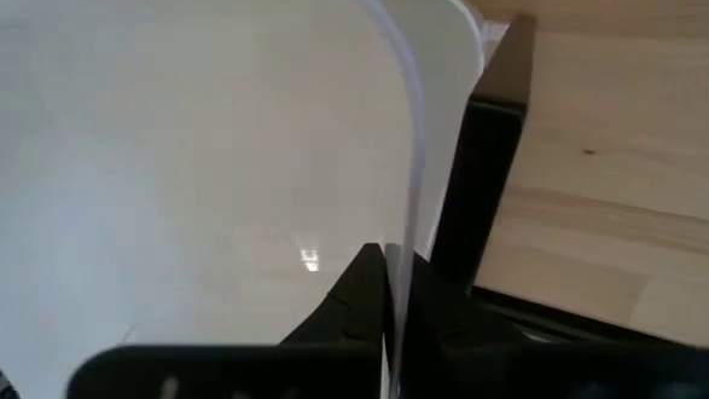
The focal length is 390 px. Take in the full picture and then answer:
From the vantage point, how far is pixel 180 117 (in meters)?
0.135

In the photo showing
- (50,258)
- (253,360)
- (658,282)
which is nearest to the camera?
(253,360)

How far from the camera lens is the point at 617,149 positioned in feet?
0.730

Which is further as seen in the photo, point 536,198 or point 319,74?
point 536,198

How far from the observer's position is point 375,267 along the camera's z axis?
85mm

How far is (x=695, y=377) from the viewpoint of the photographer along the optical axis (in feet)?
0.117

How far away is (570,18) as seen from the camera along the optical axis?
203mm

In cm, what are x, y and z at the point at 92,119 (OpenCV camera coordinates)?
(-8.7, -2.7, 12.6)

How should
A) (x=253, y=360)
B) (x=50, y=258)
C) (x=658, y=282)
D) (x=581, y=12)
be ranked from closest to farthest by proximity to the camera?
(x=253, y=360) < (x=50, y=258) < (x=581, y=12) < (x=658, y=282)

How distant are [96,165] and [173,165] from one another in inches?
0.96

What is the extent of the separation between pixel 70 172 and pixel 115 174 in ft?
0.043

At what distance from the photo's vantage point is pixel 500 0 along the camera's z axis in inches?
8.36

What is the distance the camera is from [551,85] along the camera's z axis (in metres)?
0.221

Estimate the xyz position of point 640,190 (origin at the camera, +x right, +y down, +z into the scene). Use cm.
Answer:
(16.5, -0.5, 22.7)

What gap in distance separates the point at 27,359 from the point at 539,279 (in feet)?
0.943

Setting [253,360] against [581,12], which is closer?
[253,360]

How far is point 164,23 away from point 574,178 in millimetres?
232

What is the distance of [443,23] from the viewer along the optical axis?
152 mm

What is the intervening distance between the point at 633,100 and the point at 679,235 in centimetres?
8.6

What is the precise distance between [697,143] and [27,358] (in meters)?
0.308

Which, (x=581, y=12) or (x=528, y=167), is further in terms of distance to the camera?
(x=528, y=167)

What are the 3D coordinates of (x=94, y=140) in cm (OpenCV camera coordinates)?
(-8.7, -2.0, 12.8)

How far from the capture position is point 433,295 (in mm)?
73
